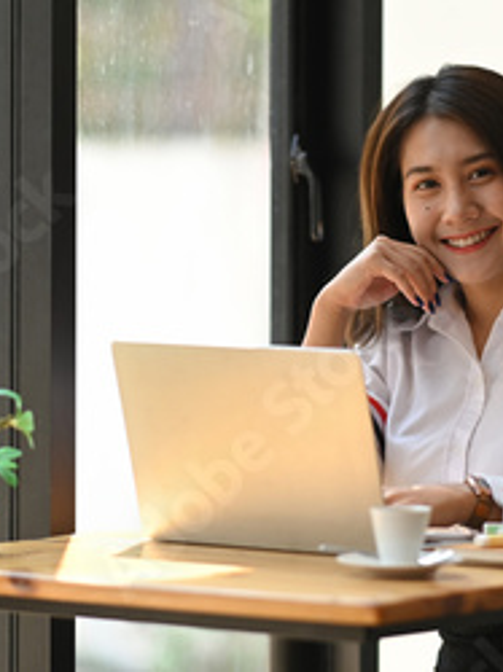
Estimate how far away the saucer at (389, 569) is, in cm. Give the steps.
Opposite edges: (338, 564), (457, 560)
Real size ≈ 11.8 cm
Size in pixels = √((457 − 338)² + (564 − 560)²) = 119 px
Focal length ≈ 3040 px
Distance = focal length × real size / size in pixels = 3040 × 11.8 / 119 = 301.4 cm
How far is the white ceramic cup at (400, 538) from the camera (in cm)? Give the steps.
Opposite edges: (400, 504), (400, 565)
Real size ≈ 6.0 cm
Size in pixels = 565 − 504 = 61 px
Distance = focal length × real size / size in pixels = 3040 × 6.0 / 61 = 299.0 cm
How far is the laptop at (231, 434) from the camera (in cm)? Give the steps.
Opposite edges: (127, 447), (378, 447)
Real size ≈ 28.0 cm
Size in pixels = 378 − 127 = 251 px
Distance = focal length × real size / size in pixels = 3040 × 28.0 / 251 = 339.1 cm
